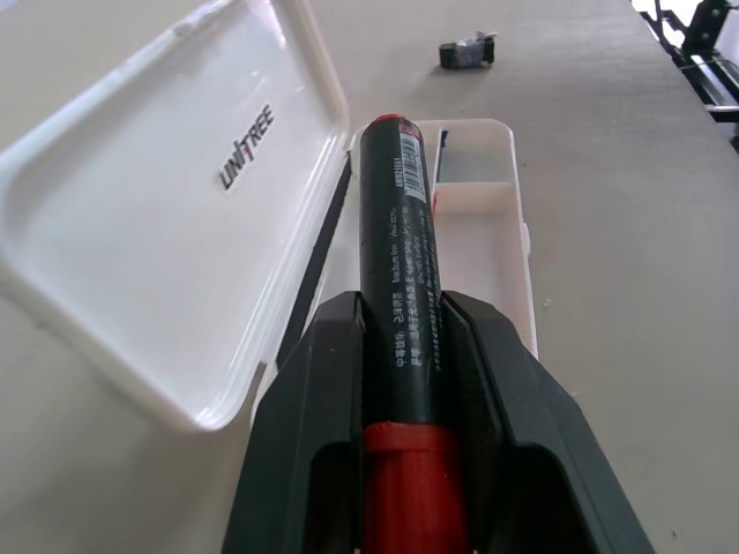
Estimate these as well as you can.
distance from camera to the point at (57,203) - 10.0 cm
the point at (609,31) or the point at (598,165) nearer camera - The point at (598,165)
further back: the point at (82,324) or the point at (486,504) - The point at (82,324)
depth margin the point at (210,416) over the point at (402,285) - 5.2 cm
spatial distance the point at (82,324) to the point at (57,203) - 2.8 cm
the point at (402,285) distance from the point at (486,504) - 4.2 cm
